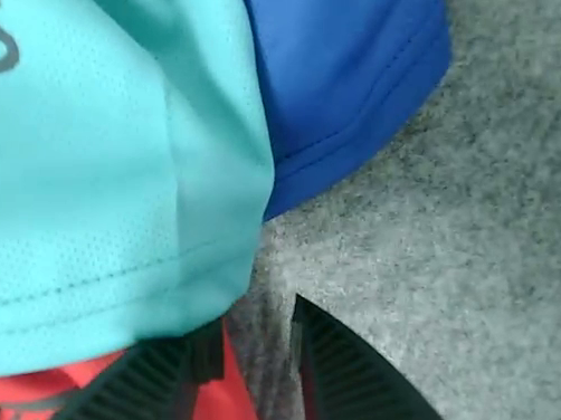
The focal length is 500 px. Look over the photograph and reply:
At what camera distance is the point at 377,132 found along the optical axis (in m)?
0.150

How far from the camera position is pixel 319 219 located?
165 millimetres

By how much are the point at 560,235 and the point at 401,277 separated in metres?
0.051

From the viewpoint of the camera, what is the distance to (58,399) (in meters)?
0.114

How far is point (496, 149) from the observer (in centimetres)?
16.0

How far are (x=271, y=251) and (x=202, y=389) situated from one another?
53 mm

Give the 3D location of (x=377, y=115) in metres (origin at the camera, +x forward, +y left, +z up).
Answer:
(0.148, -0.028, 0.027)

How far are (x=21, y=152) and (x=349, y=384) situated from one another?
7.7 cm

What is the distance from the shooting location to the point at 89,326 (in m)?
0.099

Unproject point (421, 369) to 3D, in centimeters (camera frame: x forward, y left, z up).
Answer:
(17.5, -4.8, -5.5)

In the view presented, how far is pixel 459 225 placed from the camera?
16.5cm

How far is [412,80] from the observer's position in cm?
14.8

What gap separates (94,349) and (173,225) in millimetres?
30

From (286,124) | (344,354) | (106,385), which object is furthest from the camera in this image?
(286,124)

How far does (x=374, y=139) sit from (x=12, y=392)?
0.116 m

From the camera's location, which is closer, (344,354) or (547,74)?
(344,354)

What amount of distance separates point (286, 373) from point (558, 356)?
0.091 m

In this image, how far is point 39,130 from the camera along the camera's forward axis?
3.64 inches

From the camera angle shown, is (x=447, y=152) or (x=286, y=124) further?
(x=447, y=152)

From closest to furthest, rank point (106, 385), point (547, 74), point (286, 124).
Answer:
point (106, 385) → point (286, 124) → point (547, 74)

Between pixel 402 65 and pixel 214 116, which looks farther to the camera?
pixel 402 65

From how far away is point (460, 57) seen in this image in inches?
6.10

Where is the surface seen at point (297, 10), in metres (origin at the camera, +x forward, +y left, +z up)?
(0.120, -0.004, 0.046)
